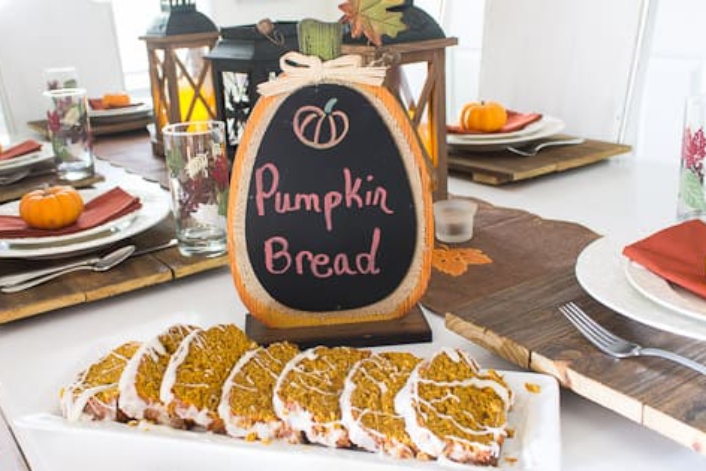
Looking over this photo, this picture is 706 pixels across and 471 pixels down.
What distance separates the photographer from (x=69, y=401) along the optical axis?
24.7 inches

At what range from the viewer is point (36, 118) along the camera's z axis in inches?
89.8

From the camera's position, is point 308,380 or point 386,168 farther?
point 386,168

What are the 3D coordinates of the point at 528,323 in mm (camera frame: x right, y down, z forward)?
(161, 81, 713)

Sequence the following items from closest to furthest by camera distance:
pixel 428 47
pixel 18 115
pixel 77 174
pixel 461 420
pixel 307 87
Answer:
pixel 461 420, pixel 307 87, pixel 428 47, pixel 77 174, pixel 18 115

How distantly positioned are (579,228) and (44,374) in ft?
2.30

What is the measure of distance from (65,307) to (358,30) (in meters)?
0.48

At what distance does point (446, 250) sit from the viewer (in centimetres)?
101

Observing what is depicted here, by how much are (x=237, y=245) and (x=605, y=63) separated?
4.15 feet

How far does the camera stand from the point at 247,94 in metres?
1.29

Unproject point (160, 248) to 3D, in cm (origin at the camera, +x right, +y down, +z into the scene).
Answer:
(-26, 2, 103)

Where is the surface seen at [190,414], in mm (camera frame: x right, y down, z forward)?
(-130, 143, 608)

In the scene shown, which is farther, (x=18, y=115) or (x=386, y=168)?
(x=18, y=115)

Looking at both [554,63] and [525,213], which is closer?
[525,213]

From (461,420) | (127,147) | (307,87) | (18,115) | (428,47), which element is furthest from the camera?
(18,115)

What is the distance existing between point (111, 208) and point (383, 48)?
47 cm

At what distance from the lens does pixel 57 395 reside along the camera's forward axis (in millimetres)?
702

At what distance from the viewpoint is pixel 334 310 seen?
80 cm

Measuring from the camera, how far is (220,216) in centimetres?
101

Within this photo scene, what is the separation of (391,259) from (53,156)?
1.03 metres

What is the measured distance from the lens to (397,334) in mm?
765

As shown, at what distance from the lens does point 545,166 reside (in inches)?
52.2

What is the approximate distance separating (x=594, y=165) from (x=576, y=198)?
0.75 feet
